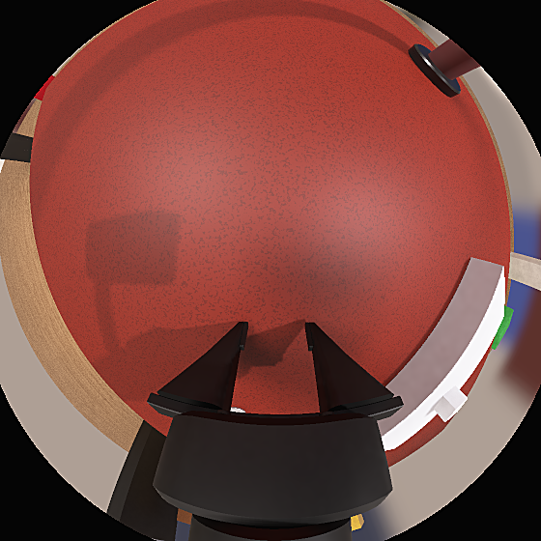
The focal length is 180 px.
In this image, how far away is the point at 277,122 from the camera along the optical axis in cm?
8.7

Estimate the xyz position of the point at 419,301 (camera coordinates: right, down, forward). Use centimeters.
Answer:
(13.4, 2.8, 12.4)

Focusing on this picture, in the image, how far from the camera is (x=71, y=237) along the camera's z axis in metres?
0.089

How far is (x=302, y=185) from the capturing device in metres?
0.098

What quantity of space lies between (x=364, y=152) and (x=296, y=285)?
0.103 meters

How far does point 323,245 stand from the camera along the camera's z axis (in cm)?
10.7

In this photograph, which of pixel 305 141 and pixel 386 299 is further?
pixel 386 299

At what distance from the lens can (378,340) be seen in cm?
12.8

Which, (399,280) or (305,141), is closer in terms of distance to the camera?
(305,141)

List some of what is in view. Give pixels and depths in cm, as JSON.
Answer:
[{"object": "box", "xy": [447, 351], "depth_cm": 10.5}]

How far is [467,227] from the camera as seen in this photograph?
11.2 centimetres

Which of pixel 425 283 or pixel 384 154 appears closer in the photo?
pixel 384 154

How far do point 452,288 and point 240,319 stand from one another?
0.217 metres

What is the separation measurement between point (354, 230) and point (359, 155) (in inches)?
2.08

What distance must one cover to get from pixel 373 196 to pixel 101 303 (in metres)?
0.223

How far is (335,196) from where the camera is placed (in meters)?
0.100

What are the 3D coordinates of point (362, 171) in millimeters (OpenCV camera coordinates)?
(61, -65, 97)

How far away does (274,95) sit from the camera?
0.081m
